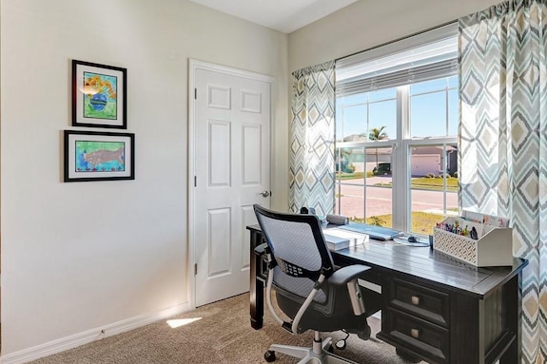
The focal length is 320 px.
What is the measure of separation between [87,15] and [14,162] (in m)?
1.09

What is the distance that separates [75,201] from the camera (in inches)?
83.6

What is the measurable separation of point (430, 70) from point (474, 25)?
34 cm

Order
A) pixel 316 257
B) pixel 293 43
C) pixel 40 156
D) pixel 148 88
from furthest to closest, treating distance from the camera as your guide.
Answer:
pixel 293 43
pixel 148 88
pixel 40 156
pixel 316 257

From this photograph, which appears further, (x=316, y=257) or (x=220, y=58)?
(x=220, y=58)

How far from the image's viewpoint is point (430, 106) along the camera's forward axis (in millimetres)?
2266

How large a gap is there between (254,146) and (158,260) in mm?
1342

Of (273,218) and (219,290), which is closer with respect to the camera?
(273,218)

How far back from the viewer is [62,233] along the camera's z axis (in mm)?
2071

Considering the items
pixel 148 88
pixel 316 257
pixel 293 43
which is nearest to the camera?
pixel 316 257

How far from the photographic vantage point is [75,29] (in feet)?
6.92

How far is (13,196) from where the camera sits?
6.22ft

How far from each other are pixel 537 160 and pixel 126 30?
8.87 ft

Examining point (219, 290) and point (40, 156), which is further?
point (219, 290)

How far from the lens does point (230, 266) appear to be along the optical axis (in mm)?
2926

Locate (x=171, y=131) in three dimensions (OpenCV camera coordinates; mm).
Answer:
(-820, -403, 2540)

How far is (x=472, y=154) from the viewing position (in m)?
1.92

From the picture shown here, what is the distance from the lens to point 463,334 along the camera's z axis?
1.26m

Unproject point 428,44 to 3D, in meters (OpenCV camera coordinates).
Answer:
(1.04, -0.93, 2.18)

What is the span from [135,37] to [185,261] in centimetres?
179

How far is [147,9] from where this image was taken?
2.41 meters

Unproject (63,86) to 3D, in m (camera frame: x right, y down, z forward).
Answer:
(-1.38, -0.63, 2.07)

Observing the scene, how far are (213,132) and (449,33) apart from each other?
187cm
